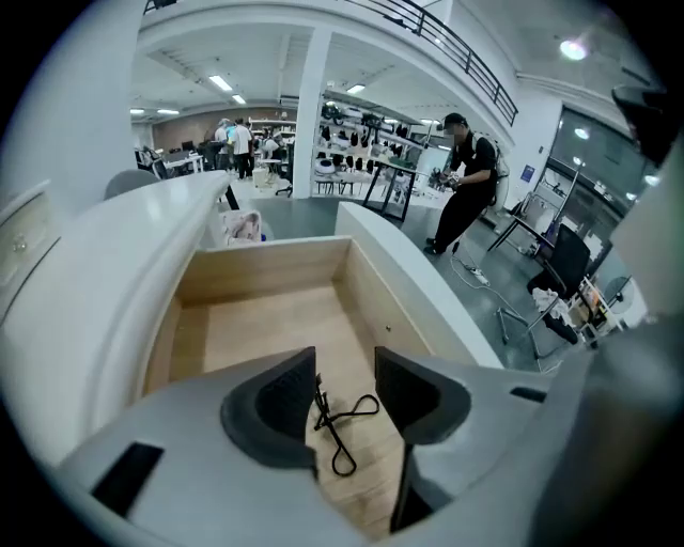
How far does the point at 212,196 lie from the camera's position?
0.169m

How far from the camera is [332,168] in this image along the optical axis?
7.213ft

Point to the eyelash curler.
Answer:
(327, 418)

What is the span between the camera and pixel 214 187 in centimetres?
17.9

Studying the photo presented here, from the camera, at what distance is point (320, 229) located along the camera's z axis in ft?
5.730

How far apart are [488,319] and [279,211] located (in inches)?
101.89

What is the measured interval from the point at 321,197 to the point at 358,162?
1.140 metres

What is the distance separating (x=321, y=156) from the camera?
2.276 metres

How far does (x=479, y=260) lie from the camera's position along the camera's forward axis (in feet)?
6.212

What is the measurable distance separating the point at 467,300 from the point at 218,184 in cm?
172.0

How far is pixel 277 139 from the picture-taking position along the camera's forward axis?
311.1 cm

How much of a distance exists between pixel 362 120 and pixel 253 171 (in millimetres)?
2647

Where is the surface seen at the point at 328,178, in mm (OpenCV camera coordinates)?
(-243, -1365, 2220)

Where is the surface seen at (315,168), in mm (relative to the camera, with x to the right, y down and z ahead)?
(-438, -1537, 2177)

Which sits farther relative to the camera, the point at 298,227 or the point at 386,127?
the point at 386,127

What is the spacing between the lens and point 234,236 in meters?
0.487

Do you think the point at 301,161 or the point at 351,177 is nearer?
the point at 301,161

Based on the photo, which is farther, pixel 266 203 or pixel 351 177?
pixel 351 177
